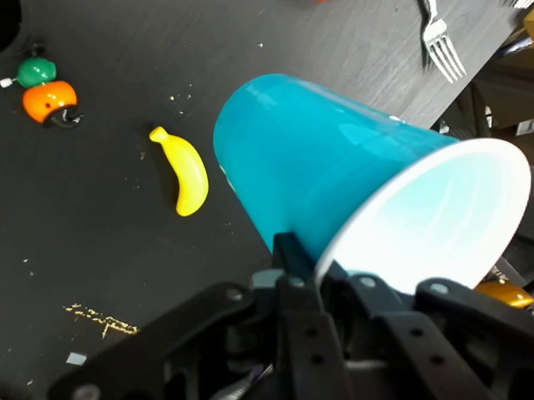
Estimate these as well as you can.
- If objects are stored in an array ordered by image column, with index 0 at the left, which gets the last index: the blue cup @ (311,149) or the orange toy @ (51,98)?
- the blue cup
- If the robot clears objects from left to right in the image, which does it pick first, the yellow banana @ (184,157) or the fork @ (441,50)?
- the yellow banana
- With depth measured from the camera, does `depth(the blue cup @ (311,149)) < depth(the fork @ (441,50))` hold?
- yes
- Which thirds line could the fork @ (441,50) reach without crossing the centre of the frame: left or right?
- right
